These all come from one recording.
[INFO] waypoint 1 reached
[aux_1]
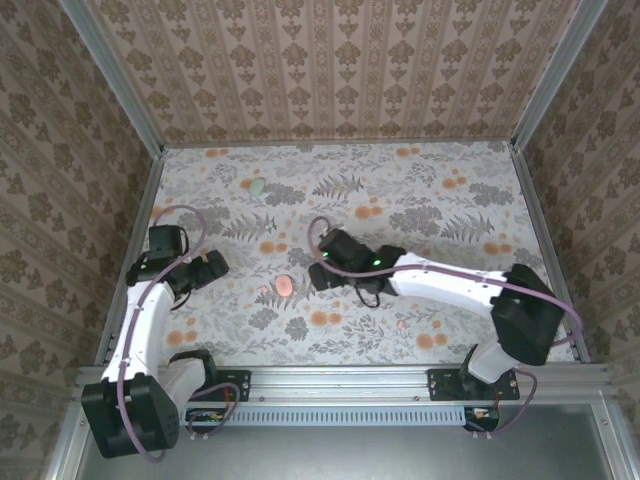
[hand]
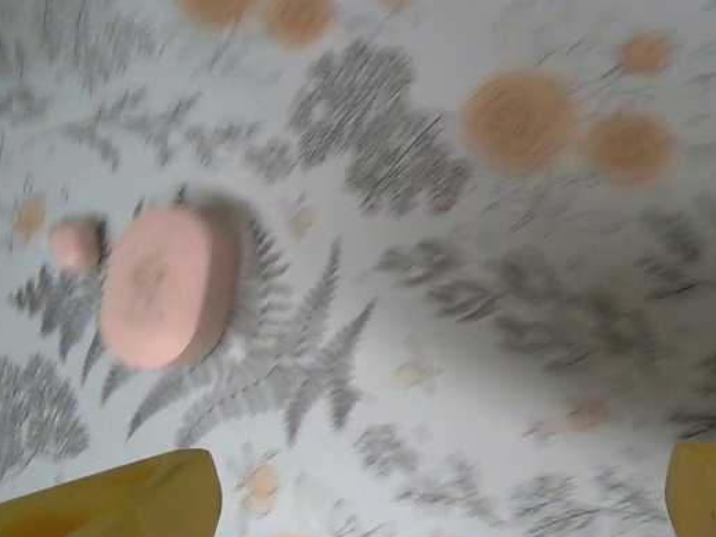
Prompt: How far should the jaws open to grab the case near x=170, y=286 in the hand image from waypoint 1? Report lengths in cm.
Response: Maybe 4.6 cm.

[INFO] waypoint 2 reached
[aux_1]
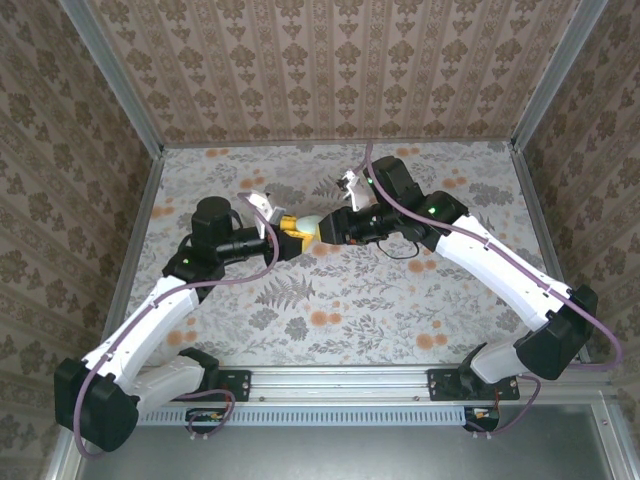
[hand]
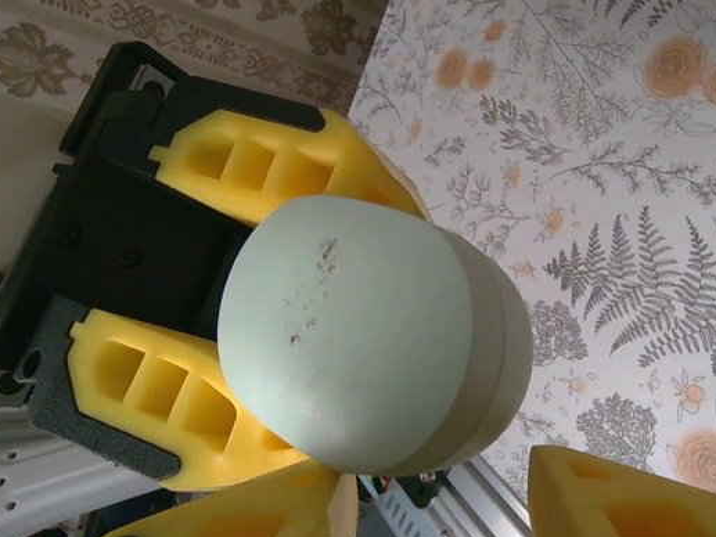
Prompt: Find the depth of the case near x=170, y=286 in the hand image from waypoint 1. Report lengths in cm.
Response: Looks like 19.2 cm.

